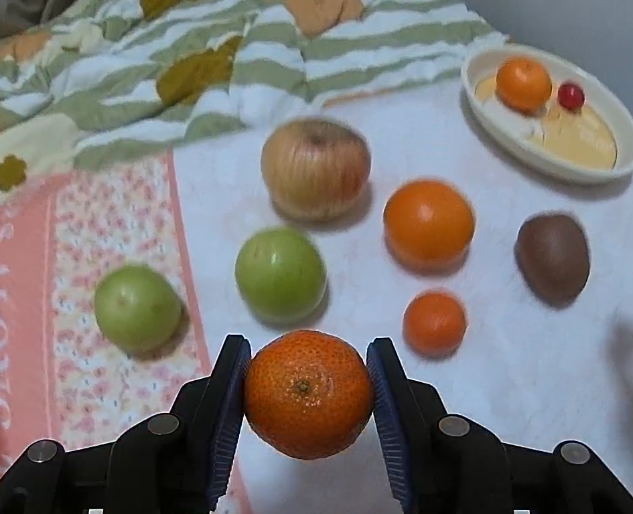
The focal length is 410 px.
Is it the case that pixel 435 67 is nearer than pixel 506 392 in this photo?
No

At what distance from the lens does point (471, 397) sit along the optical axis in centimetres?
22.2

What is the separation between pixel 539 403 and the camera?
21.7cm

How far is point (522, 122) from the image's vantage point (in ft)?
1.147

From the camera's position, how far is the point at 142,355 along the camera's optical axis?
0.236m

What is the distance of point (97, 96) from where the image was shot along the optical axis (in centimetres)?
66.2

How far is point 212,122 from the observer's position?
21.88 inches

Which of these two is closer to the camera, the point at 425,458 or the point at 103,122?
the point at 425,458

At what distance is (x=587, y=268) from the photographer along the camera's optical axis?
0.236 metres

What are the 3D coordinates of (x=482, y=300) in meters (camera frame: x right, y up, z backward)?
(0.110, -0.029, -0.257)

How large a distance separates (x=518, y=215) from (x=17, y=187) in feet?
2.339

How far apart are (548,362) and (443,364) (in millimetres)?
74

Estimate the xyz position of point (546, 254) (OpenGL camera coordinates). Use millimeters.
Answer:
(149, 1, -239)

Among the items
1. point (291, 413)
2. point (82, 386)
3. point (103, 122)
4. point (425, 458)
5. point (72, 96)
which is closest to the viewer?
point (425, 458)

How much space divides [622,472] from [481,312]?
15.5cm

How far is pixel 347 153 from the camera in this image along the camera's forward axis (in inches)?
9.76

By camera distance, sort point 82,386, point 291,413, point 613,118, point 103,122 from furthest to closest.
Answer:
1. point 103,122
2. point 613,118
3. point 82,386
4. point 291,413

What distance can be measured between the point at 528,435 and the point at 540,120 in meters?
0.299

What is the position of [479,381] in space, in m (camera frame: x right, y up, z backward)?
(0.098, -0.075, -0.228)

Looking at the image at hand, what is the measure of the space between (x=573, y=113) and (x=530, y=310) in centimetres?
25.9

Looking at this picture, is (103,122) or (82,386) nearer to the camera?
(82,386)

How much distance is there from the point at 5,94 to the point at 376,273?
2.909 feet

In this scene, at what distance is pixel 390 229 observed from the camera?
253 millimetres
